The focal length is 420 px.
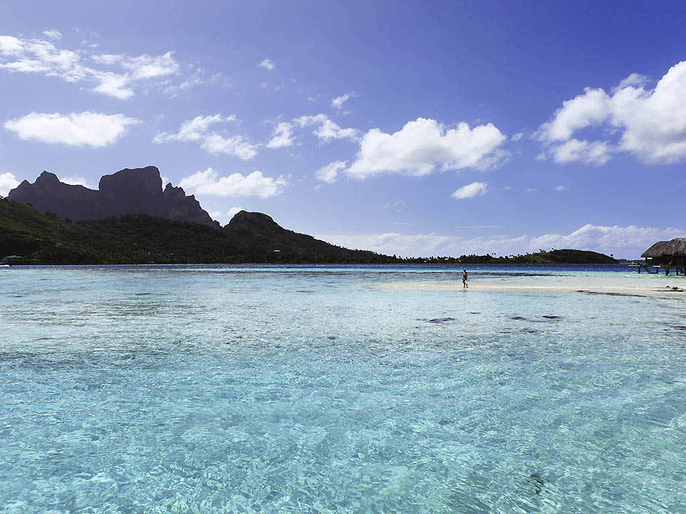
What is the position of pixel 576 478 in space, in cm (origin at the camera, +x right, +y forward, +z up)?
(321, 579, -305)

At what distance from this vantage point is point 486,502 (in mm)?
5250

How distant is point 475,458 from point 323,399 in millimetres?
3730

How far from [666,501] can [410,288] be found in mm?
43461

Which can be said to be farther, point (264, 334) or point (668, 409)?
point (264, 334)

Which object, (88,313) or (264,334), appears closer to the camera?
(264,334)

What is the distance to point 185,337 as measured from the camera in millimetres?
16891

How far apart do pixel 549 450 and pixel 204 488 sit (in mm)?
5228

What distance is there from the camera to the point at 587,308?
26578mm

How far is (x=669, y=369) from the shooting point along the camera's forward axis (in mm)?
11484

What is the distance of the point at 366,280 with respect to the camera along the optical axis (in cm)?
6744

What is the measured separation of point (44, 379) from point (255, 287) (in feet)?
127

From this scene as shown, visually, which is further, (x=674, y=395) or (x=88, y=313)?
(x=88, y=313)

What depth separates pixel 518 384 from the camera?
1023cm

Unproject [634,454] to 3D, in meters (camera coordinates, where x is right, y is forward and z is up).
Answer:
(4.52, 6.53, -3.06)

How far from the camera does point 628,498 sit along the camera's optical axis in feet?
17.5

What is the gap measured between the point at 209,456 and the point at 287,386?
12.1 ft

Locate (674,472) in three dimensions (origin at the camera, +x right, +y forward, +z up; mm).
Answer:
(4676, 5953, -3040)

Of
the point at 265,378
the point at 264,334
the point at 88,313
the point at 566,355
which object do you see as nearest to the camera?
the point at 265,378

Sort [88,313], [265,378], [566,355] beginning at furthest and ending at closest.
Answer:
[88,313] → [566,355] → [265,378]

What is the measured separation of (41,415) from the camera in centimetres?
832

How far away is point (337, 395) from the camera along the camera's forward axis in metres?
9.54

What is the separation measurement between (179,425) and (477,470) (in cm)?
527
